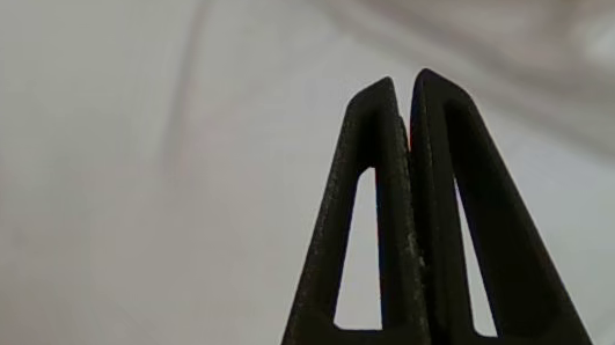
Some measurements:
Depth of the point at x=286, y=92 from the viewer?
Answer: 253 mm.
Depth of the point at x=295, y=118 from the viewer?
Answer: 251 mm.
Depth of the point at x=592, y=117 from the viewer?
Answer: 251 mm.
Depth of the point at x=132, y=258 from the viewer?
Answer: 239 mm.
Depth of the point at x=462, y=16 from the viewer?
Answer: 230 mm.
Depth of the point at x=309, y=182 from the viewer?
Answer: 246 mm.
